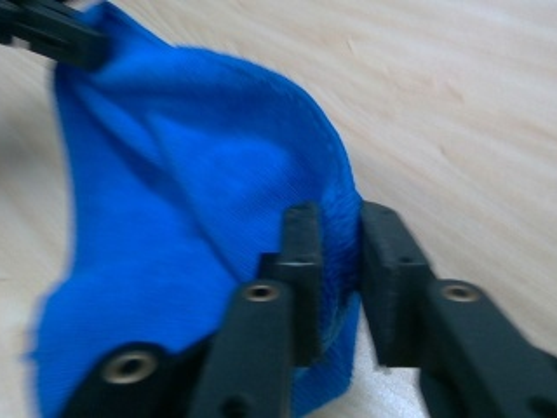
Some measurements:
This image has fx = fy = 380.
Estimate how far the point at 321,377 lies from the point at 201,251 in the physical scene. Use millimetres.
88
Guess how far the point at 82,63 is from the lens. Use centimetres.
22.1
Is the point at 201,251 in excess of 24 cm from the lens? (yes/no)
No
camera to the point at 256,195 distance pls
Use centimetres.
15.7
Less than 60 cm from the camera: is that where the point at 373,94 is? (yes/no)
Yes
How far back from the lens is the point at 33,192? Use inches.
10.0
